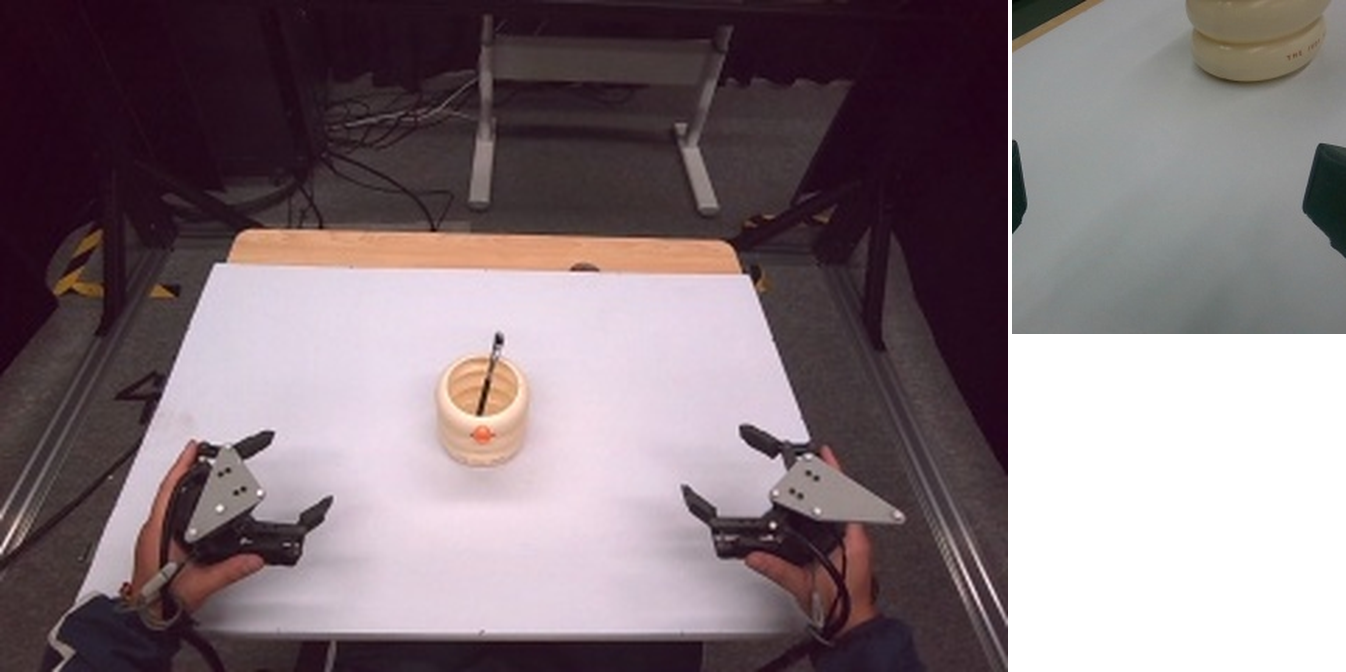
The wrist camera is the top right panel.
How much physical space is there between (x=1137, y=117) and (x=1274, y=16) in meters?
0.116

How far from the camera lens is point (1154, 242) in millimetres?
164

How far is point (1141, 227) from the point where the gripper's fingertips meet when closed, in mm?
70

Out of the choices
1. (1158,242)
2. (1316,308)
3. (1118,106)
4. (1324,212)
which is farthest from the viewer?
(1118,106)

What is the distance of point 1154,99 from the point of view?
25.3cm

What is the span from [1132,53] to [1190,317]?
26.3cm

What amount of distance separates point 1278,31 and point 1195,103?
0.074 meters

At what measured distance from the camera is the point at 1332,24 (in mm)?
291

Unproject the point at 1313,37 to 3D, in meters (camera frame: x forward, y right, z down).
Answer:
(0.230, 0.096, -0.094)

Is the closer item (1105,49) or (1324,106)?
(1324,106)

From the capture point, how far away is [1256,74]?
0.233m

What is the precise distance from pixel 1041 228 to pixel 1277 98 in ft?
0.614

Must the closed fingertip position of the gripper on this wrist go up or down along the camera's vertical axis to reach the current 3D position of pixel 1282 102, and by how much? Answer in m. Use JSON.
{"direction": "up", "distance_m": 0.049}

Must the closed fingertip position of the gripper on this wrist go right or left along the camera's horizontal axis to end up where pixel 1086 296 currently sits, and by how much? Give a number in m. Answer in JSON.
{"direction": "left", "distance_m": 0.043}

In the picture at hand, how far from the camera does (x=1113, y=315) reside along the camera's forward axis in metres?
0.141

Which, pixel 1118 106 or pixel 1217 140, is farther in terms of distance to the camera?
pixel 1118 106

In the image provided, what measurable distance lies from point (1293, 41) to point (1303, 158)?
0.088m

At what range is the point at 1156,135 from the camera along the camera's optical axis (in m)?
0.222

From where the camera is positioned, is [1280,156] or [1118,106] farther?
[1118,106]

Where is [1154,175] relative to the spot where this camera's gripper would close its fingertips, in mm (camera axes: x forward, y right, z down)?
(84, -13, 4)

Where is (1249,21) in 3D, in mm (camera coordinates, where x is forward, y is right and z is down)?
(206, 46, -96)

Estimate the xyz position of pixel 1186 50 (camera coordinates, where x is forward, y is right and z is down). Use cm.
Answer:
(30.0, 0.7, -11.4)

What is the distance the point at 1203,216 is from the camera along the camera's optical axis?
172 millimetres

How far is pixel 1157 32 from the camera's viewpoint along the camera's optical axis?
33.7 cm

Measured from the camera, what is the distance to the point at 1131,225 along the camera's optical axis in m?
0.173

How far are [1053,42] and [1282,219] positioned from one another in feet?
1.147

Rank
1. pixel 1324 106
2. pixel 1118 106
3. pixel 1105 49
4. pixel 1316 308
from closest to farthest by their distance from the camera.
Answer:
pixel 1316 308, pixel 1324 106, pixel 1118 106, pixel 1105 49
